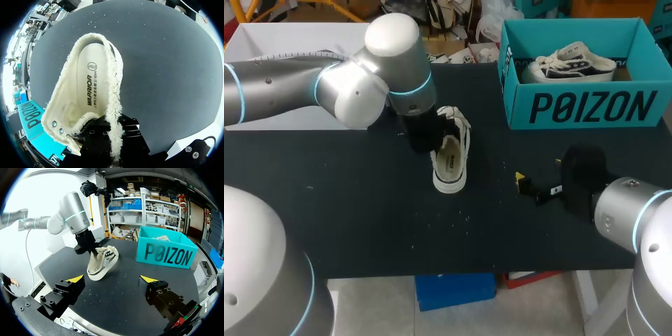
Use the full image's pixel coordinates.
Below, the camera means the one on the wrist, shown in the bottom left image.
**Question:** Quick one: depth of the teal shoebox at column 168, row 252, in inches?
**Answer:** 12.1in

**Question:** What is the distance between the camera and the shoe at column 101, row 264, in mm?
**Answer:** 350mm

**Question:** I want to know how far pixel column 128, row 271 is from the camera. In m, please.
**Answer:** 0.366m

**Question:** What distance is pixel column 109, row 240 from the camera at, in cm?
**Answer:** 72.6cm

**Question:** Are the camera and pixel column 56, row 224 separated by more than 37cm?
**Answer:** no

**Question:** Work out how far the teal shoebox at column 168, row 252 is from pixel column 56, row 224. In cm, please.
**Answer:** 56.2cm

